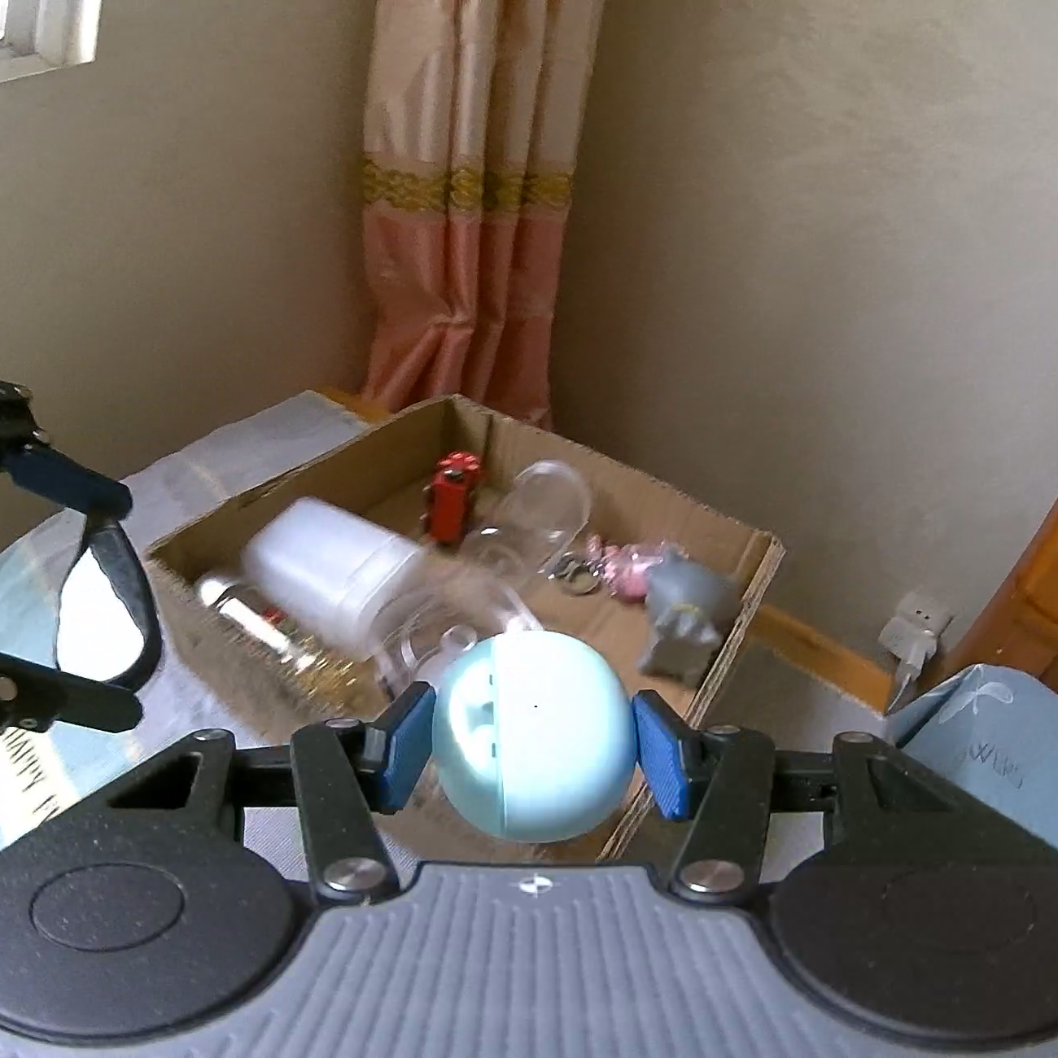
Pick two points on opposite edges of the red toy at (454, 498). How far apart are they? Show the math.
Physical span: about 3.0 cm
Endpoints: (425, 490), (473, 503)
Span in the image = sqrt((473 - 425)^2 + (503 - 490)^2) = 50 px
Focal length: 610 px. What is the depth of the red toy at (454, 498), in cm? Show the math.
Distance from the camera = focal length * physical span / span in the image = 610 * 3.0 / 50 = 36.6 cm
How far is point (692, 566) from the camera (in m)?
0.340
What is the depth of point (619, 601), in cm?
37.5
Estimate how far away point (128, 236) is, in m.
0.450
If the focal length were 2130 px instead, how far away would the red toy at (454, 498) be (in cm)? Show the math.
Distance from the camera = focal length * physical span / span in the image = 2130 * 3.0 / 50 = 127.8 cm
